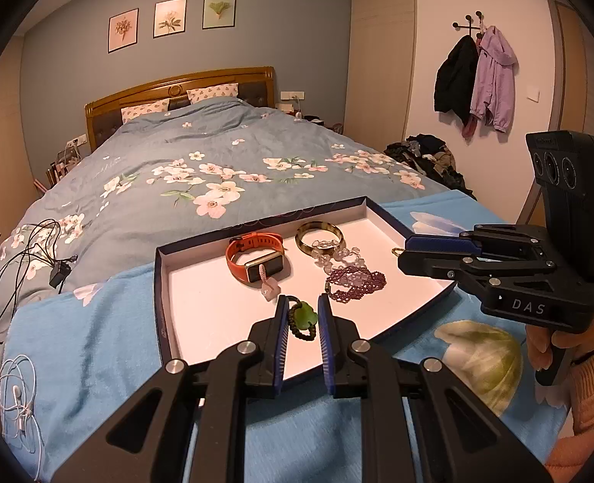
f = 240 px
Depth to the spot at pixel (390, 118), please. No need to be exact. Reply in plain English. Answer: By my estimate, the spot at pixel (390, 118) is 182cm from the camera.
Depth reading at the spot at pixel (193, 58)? No need to be exact. Reply in plain English. Answer: In this image, the depth of the spot at pixel (193, 58) is roughly 145cm.
Report the depth value at the spot at pixel (486, 270). No need to be exact. Reply in plain English. Answer: The z-distance from the camera to the spot at pixel (486, 270) is 10cm.
Is the distance from the camera to the spot at pixel (188, 78) greater than the distance to the spot at pixel (234, 147)? (yes/no) Answer: Yes.
The spot at pixel (284, 98) is how far from the camera? No need to be exact. Reply in plain English. Answer: The spot at pixel (284, 98) sits 204cm from the camera.
I'm wondering how far the spot at pixel (486, 270) is from the spot at pixel (188, 78). No need to be exact. Reply in plain English. Answer: The distance from the spot at pixel (188, 78) to the spot at pixel (486, 270) is 225cm.
What is the distance between the camera and the spot at pixel (184, 74)? No need to be exact. Reply in plain English. Answer: In camera coordinates, the spot at pixel (184, 74) has a depth of 152cm.
